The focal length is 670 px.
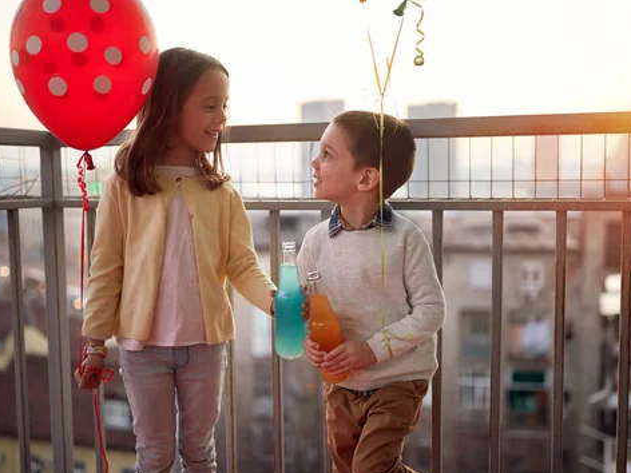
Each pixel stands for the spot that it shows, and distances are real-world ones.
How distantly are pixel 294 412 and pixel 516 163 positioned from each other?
35.7 feet

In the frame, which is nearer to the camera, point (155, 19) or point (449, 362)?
point (155, 19)

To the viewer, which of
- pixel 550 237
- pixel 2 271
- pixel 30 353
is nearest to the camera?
pixel 2 271

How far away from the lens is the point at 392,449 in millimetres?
1365

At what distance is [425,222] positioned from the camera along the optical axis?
8.36 metres

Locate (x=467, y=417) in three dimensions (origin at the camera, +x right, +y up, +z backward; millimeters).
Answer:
(2888, -3447, -12587)

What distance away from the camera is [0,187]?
76.2 inches

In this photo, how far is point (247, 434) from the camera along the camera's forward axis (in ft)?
41.5

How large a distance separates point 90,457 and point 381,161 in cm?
419

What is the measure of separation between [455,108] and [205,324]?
35.9 inches

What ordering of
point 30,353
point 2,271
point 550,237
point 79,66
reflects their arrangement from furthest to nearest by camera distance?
point 550,237
point 30,353
point 2,271
point 79,66

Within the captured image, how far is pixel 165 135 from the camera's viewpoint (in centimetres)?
154

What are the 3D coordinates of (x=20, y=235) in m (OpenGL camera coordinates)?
(-0.87, 0.00, -1.97)

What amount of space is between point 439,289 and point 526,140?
45 centimetres

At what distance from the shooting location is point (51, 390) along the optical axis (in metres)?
2.09

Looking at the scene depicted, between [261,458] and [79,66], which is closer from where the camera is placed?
[79,66]

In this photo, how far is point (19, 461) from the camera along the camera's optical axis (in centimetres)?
200

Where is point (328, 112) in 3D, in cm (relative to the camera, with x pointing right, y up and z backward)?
(5, 45, -245)

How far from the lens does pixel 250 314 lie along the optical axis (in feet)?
37.9

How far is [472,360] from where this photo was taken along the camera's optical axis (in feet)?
40.9

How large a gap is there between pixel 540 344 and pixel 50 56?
11.5 m

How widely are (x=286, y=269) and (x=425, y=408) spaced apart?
10702 mm

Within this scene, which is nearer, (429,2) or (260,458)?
(429,2)
